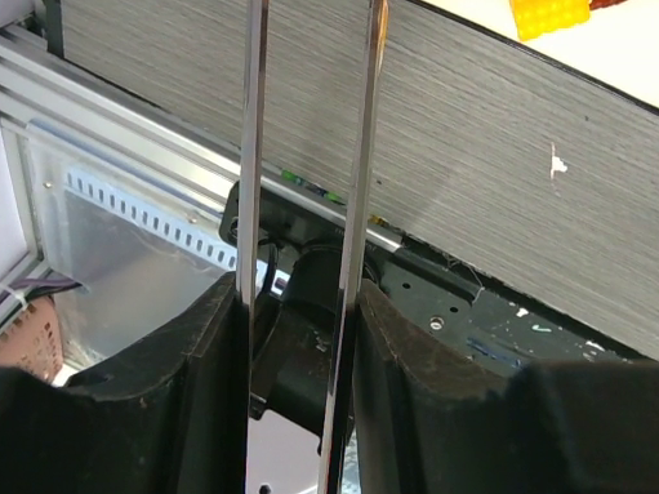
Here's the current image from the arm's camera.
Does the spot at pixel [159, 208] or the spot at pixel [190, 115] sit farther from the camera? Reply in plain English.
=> That's the spot at pixel [159, 208].
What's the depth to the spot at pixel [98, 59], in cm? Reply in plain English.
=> It's 33.6 cm away.
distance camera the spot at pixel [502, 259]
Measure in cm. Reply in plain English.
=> Roughly 35.0 cm.
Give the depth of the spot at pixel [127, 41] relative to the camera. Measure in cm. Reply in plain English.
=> Roughly 31.8 cm from the viewpoint.
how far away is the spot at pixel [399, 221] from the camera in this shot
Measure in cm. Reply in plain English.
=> Maybe 35.5 cm.
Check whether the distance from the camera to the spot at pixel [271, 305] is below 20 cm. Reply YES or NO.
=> NO
